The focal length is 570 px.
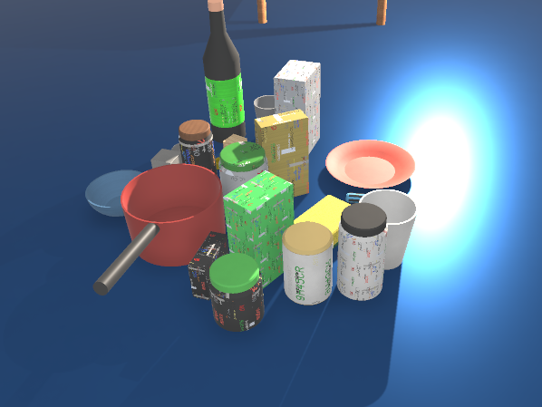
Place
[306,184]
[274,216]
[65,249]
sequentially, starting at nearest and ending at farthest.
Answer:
[274,216] < [65,249] < [306,184]

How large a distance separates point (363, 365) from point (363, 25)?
4.234 feet

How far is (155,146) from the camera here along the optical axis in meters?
1.27

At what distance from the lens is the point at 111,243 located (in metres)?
1.01

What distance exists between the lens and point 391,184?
1.08 m

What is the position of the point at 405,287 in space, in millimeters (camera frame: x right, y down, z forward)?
(209, 131, 889)

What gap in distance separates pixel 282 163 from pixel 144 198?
0.26 metres

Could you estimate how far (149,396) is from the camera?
75.4 centimetres

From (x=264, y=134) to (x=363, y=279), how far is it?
12.26 inches

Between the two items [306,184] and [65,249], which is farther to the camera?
[306,184]

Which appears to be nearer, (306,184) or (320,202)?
(320,202)

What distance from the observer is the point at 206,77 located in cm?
118.6

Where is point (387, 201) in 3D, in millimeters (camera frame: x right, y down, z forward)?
(189, -3, 928)

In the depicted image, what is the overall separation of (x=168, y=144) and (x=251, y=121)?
20.5 centimetres

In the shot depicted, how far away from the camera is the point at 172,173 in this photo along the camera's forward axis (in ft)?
3.40

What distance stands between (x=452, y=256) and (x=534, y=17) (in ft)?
3.90

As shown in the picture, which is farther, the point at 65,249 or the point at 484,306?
the point at 65,249

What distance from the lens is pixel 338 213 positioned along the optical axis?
98.7cm

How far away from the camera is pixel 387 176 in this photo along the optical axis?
112.4 cm

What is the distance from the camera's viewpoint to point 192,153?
3.468ft

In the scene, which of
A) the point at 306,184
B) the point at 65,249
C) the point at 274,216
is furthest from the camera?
the point at 306,184

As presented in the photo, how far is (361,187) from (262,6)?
980 mm

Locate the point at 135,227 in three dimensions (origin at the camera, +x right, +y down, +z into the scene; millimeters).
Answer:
(-219, 39, 924)
